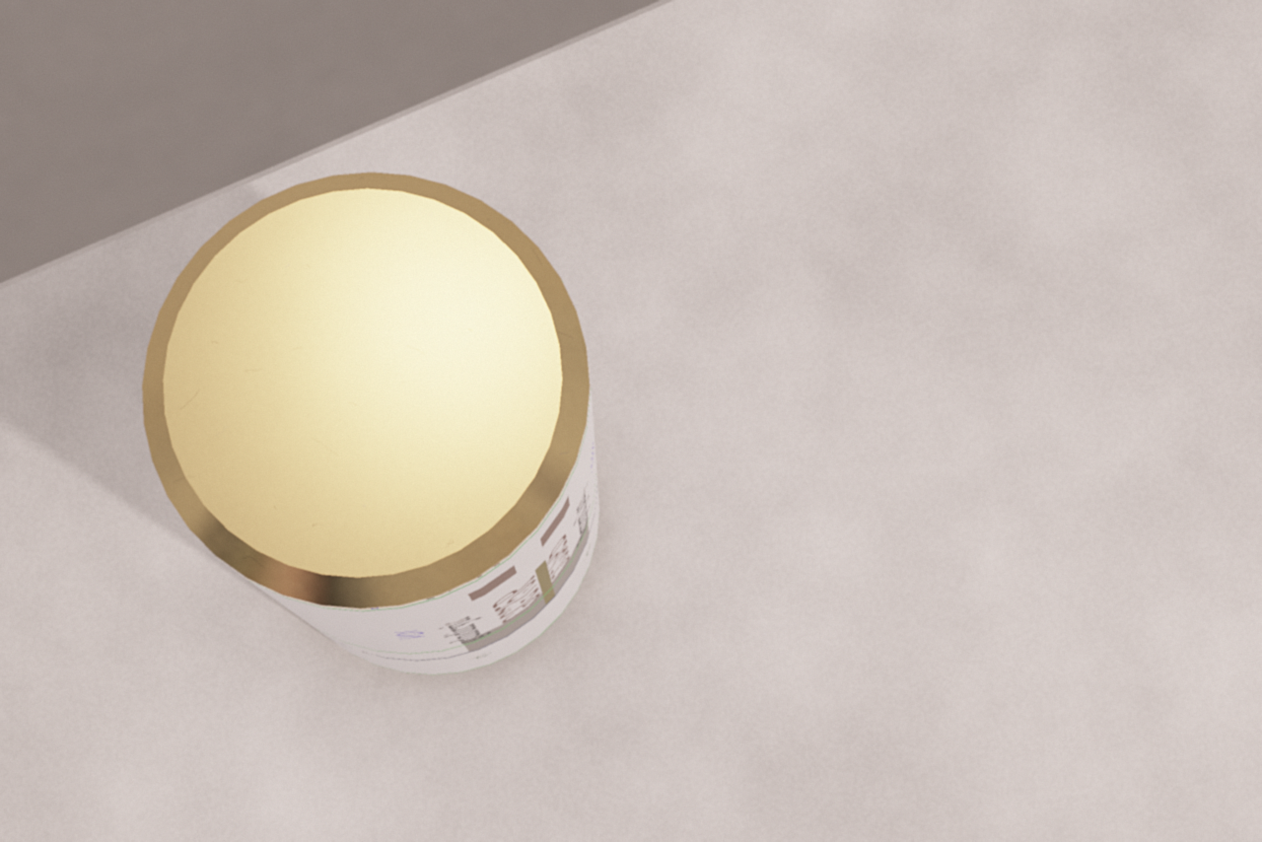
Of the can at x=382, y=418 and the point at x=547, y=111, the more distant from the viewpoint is the point at x=547, y=111.
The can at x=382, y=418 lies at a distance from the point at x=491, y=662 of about 0.117 metres.
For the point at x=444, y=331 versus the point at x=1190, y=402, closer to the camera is the point at x=444, y=331.
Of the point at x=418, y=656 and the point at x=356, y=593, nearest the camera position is the point at x=356, y=593.
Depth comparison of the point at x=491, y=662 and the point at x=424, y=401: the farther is the point at x=491, y=662.
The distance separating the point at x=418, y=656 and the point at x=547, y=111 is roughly 0.129 metres.
